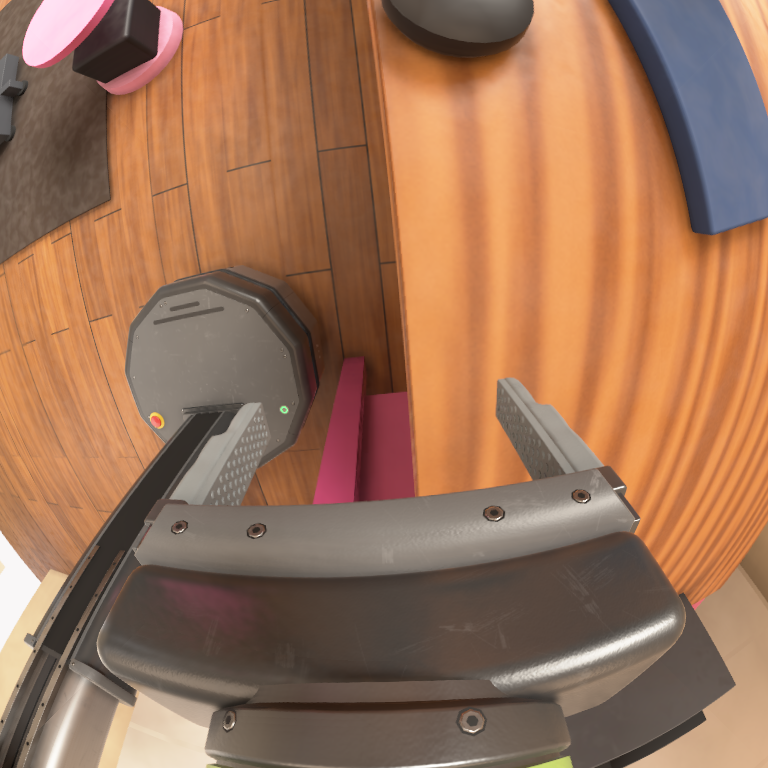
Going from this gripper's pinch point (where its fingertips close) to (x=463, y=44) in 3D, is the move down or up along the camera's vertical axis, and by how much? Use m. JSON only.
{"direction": "up", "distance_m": 0.192}

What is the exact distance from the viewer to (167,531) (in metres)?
0.07

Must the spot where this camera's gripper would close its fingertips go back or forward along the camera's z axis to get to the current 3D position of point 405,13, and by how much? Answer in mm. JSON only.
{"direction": "back", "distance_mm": 52}

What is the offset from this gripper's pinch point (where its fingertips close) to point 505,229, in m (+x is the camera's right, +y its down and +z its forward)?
(0.074, -0.104, 0.024)

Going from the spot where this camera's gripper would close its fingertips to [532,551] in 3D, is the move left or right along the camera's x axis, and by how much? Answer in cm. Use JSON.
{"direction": "right", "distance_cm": 3.0}

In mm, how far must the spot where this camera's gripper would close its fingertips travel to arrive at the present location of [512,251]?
125

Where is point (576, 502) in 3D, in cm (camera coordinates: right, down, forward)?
(4.1, 2.6, 6.5)

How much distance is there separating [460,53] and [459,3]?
0.03 meters

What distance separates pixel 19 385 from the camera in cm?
101.9

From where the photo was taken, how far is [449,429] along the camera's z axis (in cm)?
24.2

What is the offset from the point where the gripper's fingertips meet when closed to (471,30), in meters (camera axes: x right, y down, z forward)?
(0.047, -0.196, -0.050)

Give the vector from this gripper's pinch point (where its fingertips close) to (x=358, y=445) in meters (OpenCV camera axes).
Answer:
(-0.043, 0.097, 0.452)

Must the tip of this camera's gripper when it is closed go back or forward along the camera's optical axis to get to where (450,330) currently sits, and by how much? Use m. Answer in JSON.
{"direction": "forward", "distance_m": 0.050}

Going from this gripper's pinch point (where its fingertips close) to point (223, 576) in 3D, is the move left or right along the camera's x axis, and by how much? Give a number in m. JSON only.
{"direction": "left", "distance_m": 0.029}

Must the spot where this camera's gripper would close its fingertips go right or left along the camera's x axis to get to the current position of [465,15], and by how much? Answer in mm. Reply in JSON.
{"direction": "right", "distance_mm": 44}

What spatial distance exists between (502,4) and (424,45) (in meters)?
0.05

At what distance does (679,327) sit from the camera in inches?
8.37

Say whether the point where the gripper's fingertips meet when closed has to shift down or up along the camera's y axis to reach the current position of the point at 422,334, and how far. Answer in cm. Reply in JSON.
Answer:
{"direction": "up", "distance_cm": 4.2}

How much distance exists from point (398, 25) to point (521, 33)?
69 millimetres

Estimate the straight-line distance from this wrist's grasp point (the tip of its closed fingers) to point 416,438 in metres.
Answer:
0.09
